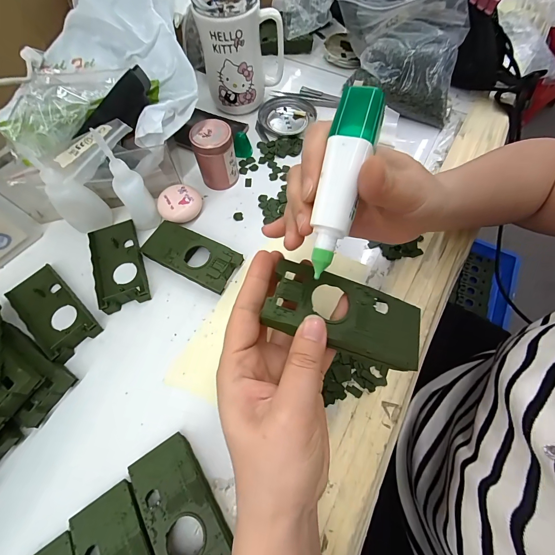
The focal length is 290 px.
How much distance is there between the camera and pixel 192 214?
1.091 ft

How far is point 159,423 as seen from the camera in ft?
0.83

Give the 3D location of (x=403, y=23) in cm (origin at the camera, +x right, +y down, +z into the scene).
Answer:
(16.8, -34.1, 39.5)

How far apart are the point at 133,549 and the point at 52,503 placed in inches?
3.04

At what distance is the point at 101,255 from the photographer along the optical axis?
0.33 metres

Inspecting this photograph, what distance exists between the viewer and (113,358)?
28.1cm

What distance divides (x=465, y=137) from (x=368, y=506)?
0.43 metres

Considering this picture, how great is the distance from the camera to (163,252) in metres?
0.31

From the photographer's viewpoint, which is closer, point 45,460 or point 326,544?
point 326,544

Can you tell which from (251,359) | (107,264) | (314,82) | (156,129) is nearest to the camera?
(251,359)

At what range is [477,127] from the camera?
39.2cm

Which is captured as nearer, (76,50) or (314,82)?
(76,50)

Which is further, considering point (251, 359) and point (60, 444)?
point (60, 444)

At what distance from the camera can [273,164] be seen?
379 millimetres

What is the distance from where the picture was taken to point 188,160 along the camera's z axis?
38.6 cm

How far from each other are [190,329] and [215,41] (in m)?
0.32

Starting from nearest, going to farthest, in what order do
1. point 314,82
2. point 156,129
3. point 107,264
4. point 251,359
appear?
point 251,359 → point 156,129 → point 107,264 → point 314,82

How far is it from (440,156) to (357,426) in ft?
1.13

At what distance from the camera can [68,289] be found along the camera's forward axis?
308 mm

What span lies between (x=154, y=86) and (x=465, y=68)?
16.79 inches

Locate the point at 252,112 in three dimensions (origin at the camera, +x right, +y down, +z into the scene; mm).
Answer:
(-36, -232, 415)

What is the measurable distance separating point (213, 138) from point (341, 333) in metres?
0.25

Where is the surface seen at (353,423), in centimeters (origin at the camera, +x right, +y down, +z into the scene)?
(6.5, 12.6, 25.3)
